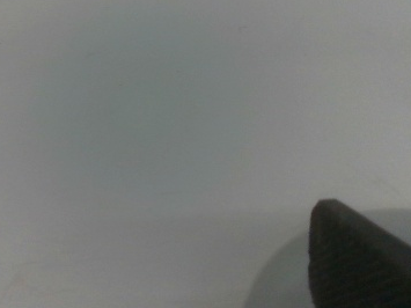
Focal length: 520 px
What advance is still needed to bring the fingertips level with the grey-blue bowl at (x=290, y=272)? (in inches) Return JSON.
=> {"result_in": 4.6}
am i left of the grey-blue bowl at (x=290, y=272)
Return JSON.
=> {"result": true}
